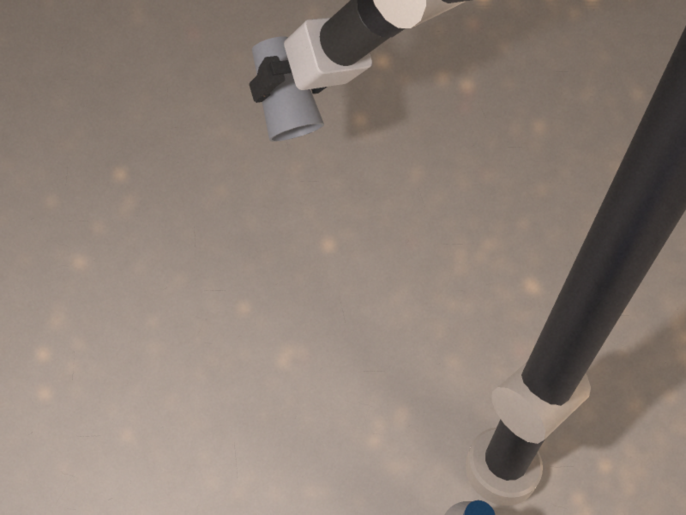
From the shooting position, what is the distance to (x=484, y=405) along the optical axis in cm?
92.3

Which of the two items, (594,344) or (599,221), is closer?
(599,221)

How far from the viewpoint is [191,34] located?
4.732ft

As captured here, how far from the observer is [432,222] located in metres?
1.129

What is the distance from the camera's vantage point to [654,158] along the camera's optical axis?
1.433ft

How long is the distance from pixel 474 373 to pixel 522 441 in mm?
213

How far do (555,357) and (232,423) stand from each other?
448mm

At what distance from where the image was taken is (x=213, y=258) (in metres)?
1.067

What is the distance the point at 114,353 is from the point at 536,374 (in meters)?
0.580

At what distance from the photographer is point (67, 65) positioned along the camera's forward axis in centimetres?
136.2

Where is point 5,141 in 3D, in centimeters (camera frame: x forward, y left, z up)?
(121.9, 59.2, 20.4)

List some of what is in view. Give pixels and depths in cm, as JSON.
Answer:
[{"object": "cup", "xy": [286, 99], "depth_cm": 77.5}]

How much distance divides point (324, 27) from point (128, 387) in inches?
21.22

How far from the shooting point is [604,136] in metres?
1.278

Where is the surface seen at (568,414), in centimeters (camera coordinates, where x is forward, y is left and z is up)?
(69.4, -22.5, -15.6)

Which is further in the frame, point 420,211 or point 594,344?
point 420,211

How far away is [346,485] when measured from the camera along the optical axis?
84.9 centimetres

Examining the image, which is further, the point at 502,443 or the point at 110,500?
the point at 110,500
